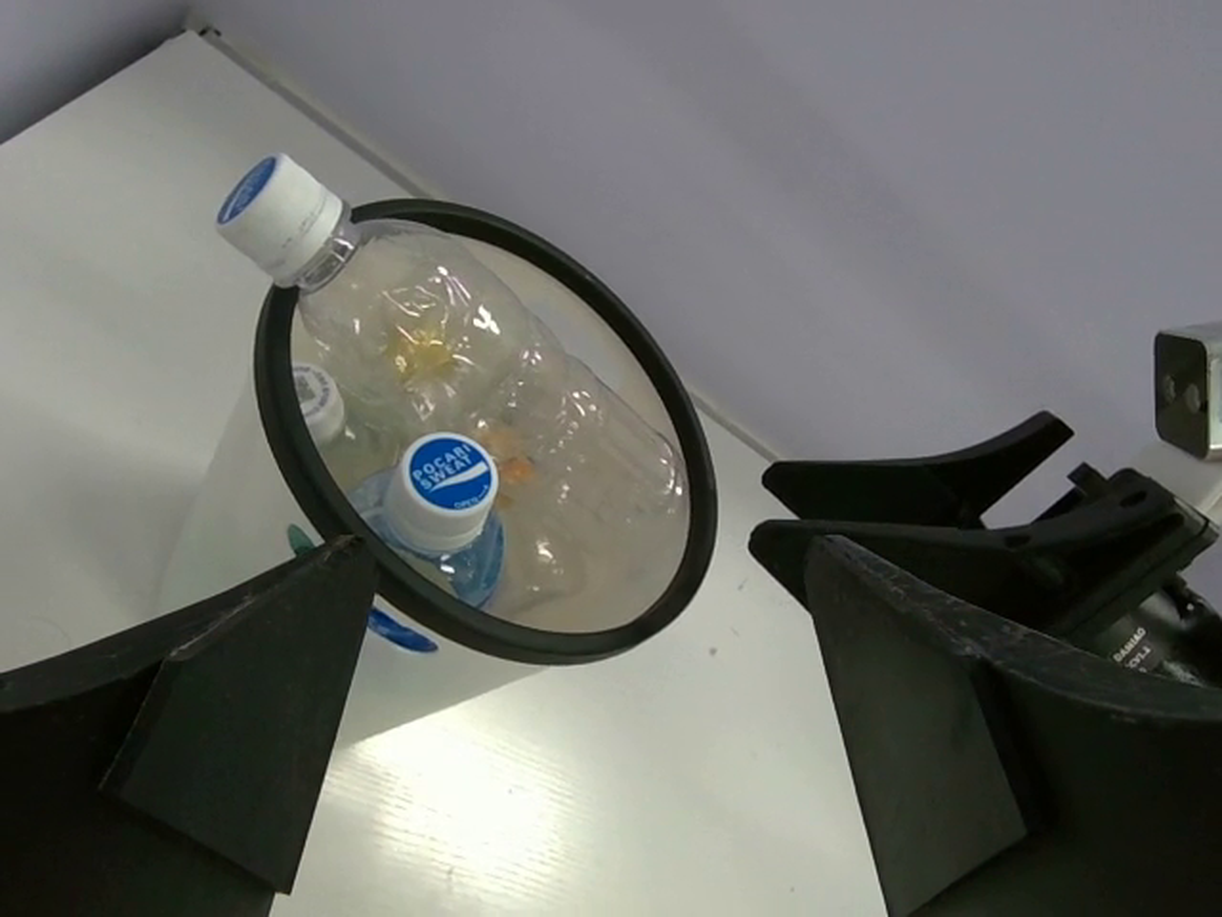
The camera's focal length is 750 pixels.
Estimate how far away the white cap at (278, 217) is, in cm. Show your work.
True size: about 2.7 cm
Endpoints: (247, 255), (312, 177)
Size in the image = sqrt((312 - 247)^2 + (255 - 177)^2) = 102 px
Distance from the camera = focal length * true size / size in the image = 750 * 2.7 / 102 = 19.9 cm
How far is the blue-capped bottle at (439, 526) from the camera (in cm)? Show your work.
True size: about 3.8 cm
Endpoints: (407, 559), (495, 471)
Size in the image = sqrt((495 - 407)^2 + (559 - 471)^2) = 124 px
Distance from the camera = focal length * true size / size in the image = 750 * 3.8 / 124 = 23.0 cm
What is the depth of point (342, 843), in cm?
39.5
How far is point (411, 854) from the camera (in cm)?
41.4
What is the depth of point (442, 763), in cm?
44.9
